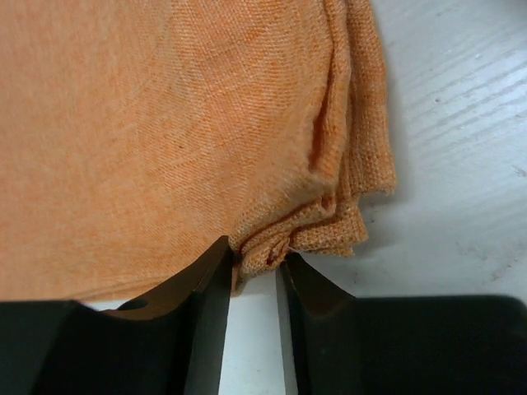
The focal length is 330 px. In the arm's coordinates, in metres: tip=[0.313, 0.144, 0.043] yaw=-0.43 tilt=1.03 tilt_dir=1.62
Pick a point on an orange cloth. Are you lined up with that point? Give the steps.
Orange cloth: at (169, 125)
Going straight down, the gripper lands at: (253, 241)
Error right in the picture ≈ -0.060 m
Error up in the picture ≈ 0.061 m
Picture right, in the arm's axes = (cos(yaw), sin(yaw)) = (cos(-0.43), sin(-0.43)) = (0.909, -0.417)
Picture up, in the arm's axes = (-sin(yaw), cos(yaw)) = (0.417, 0.909)
Move = error right × picture right + error up × picture up = -0.060 × (0.909, -0.417) + 0.061 × (0.417, 0.909) = (-0.029, 0.080) m
New position = tip + move = (0.313, 0.144) + (-0.029, 0.080) = (0.284, 0.224) m
Distance to move = √((-0.029)² + 0.080²) = 0.085 m
Lined up (within 0.02 m)? 0.085 ≥ 0.02, so no
